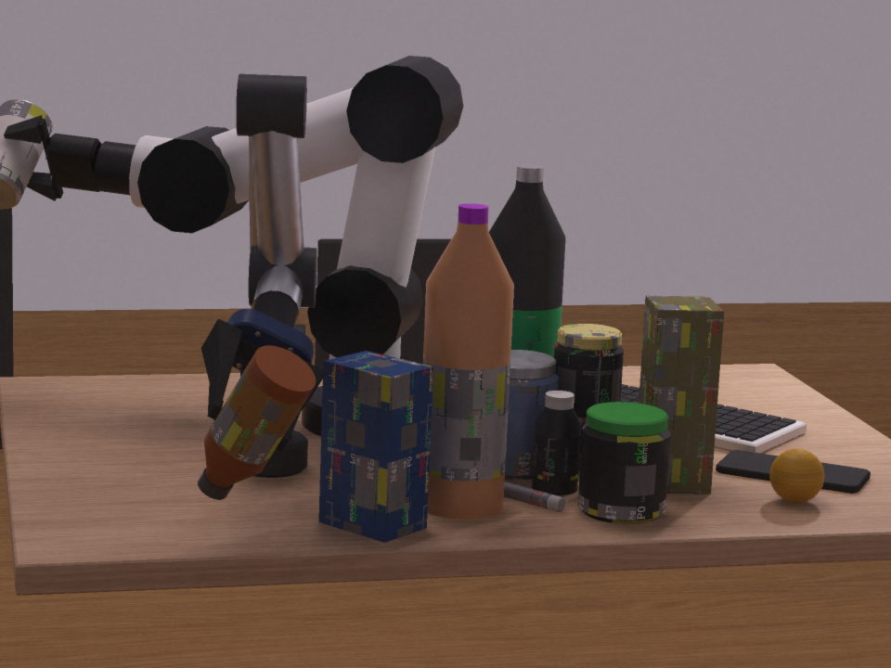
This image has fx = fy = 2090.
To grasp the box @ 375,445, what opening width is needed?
0.11 meters
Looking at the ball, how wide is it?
0.06 meters
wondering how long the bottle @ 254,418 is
0.15 meters
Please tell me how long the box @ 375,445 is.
0.18 meters
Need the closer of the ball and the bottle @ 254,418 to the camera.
the bottle
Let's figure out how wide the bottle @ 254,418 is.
0.06 meters
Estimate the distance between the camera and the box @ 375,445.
2.00 meters
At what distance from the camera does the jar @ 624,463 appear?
2.08 meters
